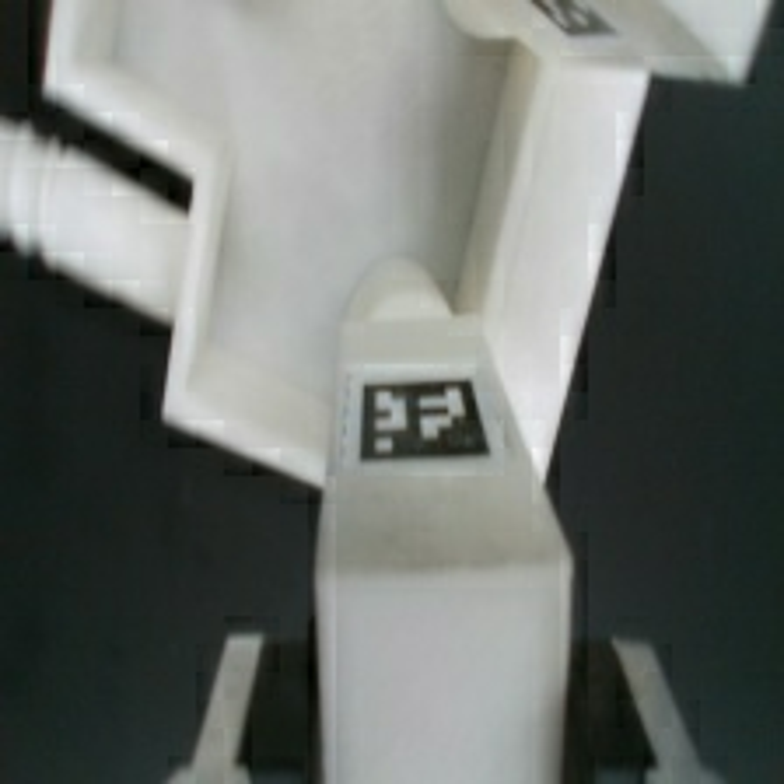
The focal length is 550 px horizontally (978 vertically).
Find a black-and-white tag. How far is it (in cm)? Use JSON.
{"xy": [442, 421], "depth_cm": 8.3}
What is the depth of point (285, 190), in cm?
14.4
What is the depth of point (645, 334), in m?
0.166
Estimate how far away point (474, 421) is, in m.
0.083
